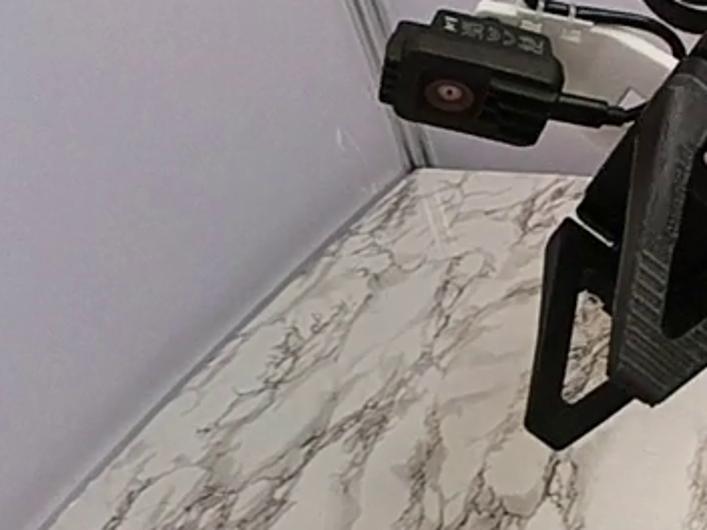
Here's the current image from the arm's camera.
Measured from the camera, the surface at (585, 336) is 51.9 centimeters away.
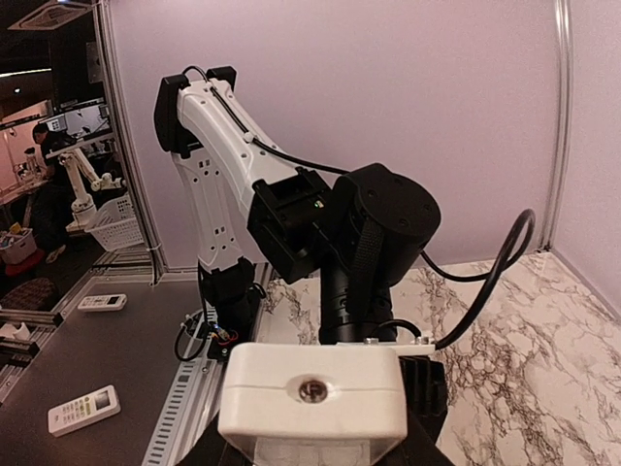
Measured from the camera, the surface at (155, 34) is 57.5 centimeters away.
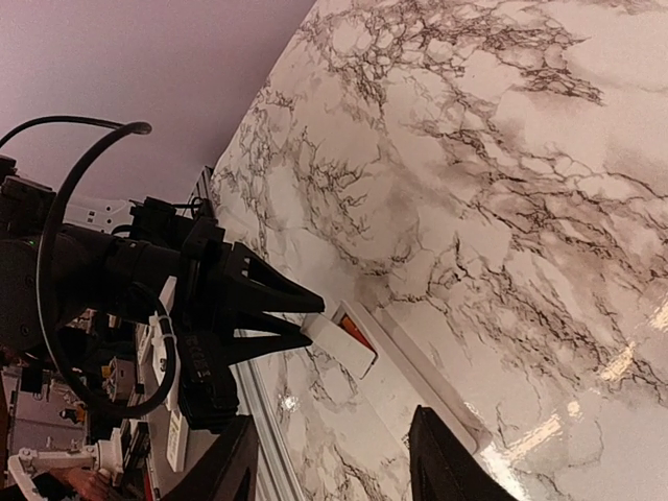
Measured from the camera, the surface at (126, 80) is 55.7 centimeters away.
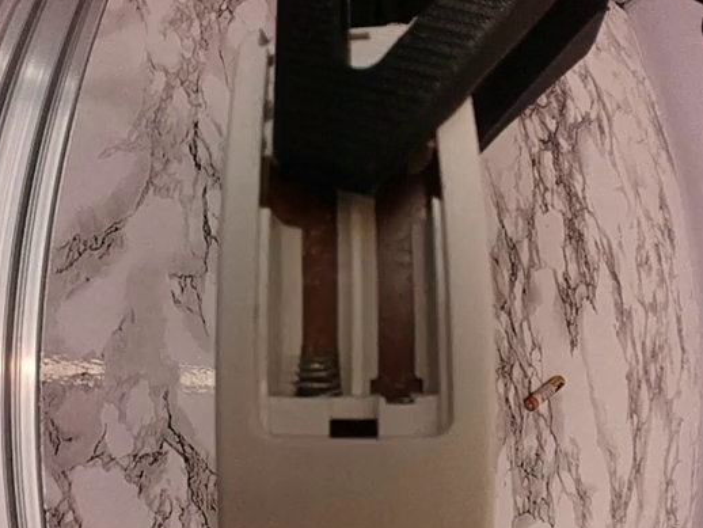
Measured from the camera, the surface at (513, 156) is 37.3 centimeters away.
